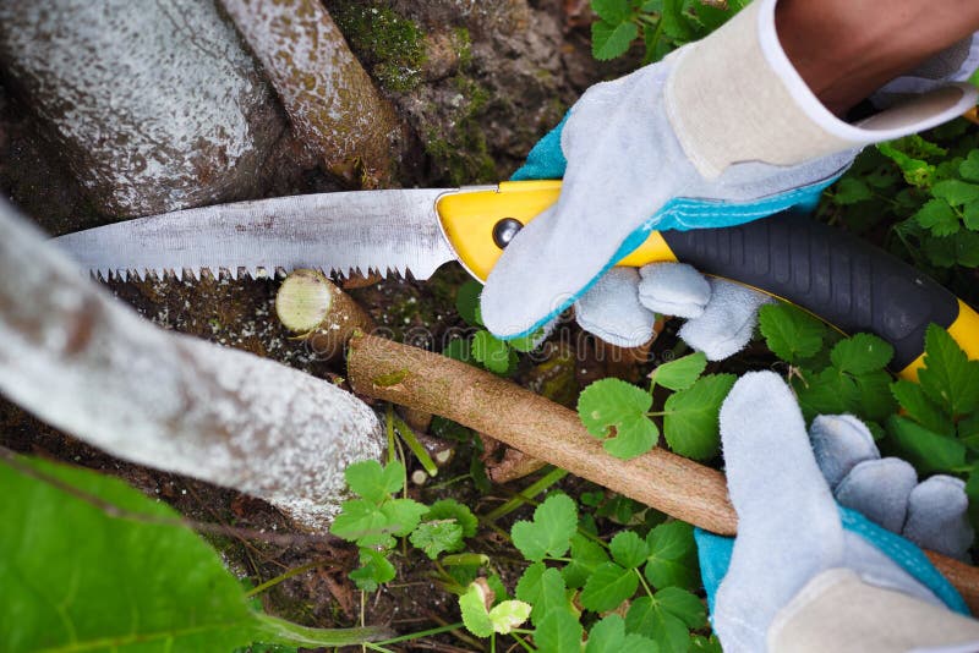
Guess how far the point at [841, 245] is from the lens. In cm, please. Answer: Roughly 37.7 centimetres
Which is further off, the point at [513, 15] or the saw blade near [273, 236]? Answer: The point at [513, 15]
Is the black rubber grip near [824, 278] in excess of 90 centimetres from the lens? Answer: No
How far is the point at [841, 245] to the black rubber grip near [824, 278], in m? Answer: Roughly 0.016 metres
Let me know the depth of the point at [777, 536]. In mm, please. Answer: Roughly 322 millimetres
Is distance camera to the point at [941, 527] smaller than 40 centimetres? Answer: Yes
